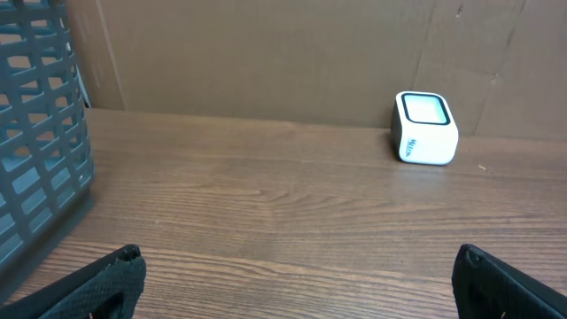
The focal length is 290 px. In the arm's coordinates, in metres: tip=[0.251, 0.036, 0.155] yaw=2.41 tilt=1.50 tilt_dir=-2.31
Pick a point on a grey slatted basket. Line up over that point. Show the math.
Grey slatted basket: at (46, 158)
Going straight down, the gripper lands: below the image
Error right in the image ≈ -0.223 m
Error up in the image ≈ 0.168 m
Image right, in the arm's axes = (cos(yaw), sin(yaw)) = (cos(2.41), sin(2.41)) = (-0.744, 0.668)
Image up, in the arm's axes = (-sin(yaw), cos(yaw)) = (-0.668, -0.744)
Move = error right * image right + error up * image up = -0.223 * (-0.744, 0.668) + 0.168 * (-0.668, -0.744) = (0.054, -0.274) m
Goal = tip + move = (0.251, 0.036) + (0.054, -0.274) = (0.305, -0.238) m
Length of the move = sqrt(0.054^2 + (-0.274)^2) = 0.279 m
Lined up before moving (within 0.02 m)? 0.279 >= 0.02, so no
